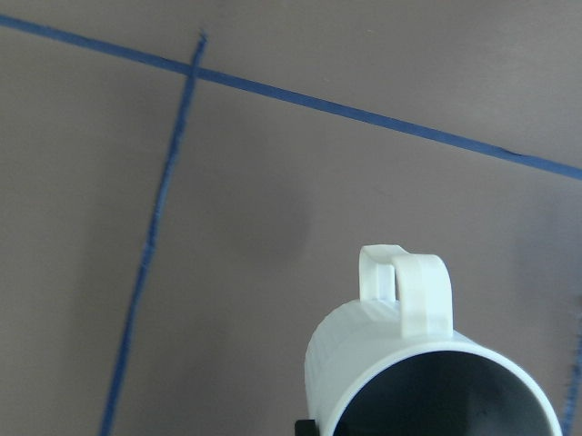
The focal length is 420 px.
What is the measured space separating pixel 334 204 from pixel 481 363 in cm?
21.2

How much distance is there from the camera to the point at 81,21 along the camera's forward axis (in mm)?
383

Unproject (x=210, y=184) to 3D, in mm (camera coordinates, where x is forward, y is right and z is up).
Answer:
(382, -73, 32)

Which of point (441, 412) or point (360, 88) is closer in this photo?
point (441, 412)

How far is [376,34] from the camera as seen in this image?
388mm

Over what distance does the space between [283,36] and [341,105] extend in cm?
8.3

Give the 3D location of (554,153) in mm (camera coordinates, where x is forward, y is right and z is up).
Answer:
(390, 243, 62)

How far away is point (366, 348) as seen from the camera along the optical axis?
0.547ft

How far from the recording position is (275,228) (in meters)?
0.382

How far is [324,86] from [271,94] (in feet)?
0.159

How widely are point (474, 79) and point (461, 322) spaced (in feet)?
0.731

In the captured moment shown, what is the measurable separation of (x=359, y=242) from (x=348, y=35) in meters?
0.189

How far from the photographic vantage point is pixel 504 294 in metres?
0.385

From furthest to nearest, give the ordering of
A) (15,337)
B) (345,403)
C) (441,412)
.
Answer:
(15,337) > (441,412) > (345,403)

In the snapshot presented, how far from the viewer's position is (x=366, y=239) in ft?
1.258

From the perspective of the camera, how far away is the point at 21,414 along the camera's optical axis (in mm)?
372

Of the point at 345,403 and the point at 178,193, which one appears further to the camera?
the point at 178,193

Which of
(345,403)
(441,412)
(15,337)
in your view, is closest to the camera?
(345,403)

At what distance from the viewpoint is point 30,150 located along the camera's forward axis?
1.245 feet

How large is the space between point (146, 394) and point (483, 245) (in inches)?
13.02

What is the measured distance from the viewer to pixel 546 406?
16.8 cm

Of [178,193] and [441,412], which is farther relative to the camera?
[178,193]

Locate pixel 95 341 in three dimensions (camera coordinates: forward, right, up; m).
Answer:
(0.375, -0.173, -0.108)
